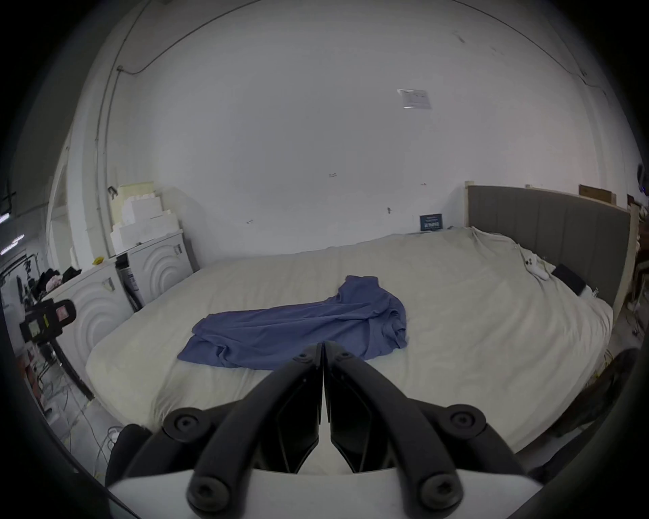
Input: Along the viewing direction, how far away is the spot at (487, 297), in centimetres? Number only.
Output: 43.1
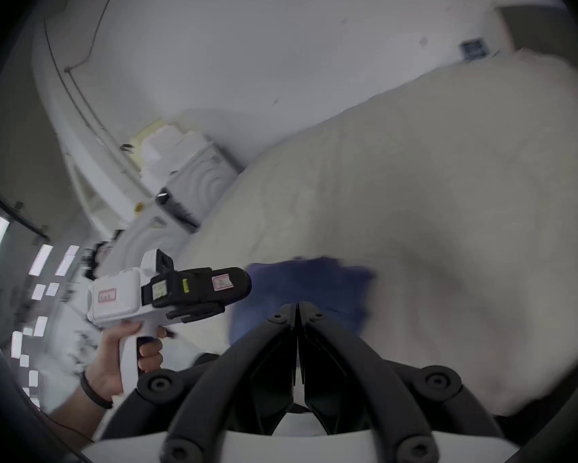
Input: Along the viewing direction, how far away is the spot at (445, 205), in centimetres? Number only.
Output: 20.8
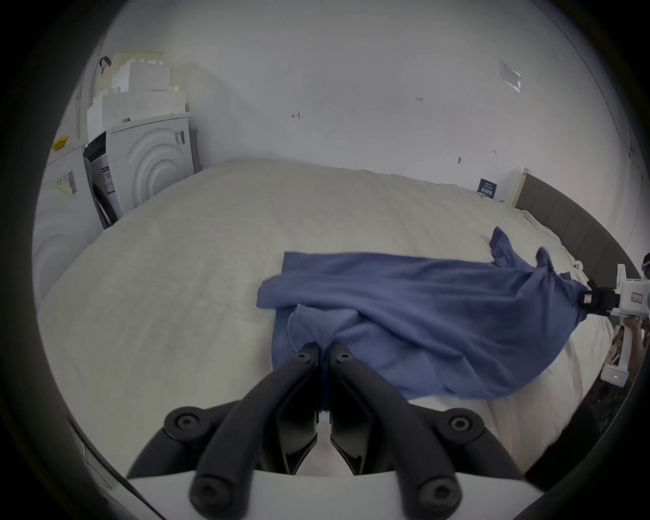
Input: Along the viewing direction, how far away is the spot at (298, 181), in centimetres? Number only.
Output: 60.2
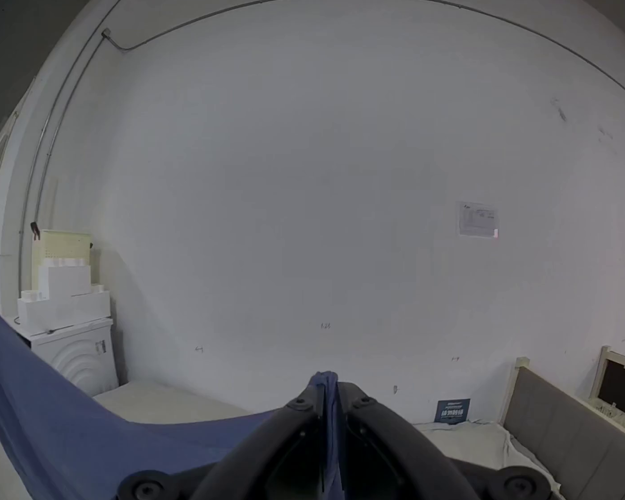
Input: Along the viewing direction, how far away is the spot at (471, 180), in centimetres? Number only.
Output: 102.2
